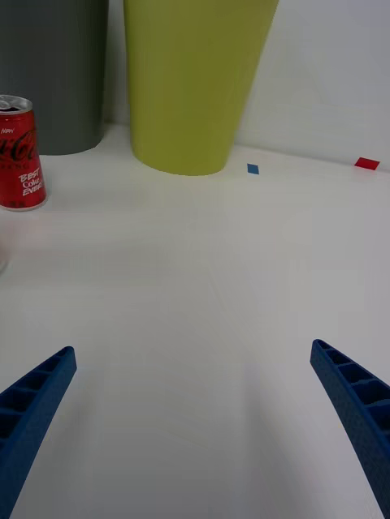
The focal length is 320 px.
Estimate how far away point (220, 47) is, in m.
0.37
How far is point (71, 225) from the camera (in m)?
0.34
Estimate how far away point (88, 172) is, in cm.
44.0
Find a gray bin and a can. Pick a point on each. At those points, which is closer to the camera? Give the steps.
Gray bin: pixel (60, 58), depth ≈ 38.7 cm
Can: pixel (22, 181), depth ≈ 32.4 cm
Comparison: 32.4 < 38.7
Closer to the camera: can
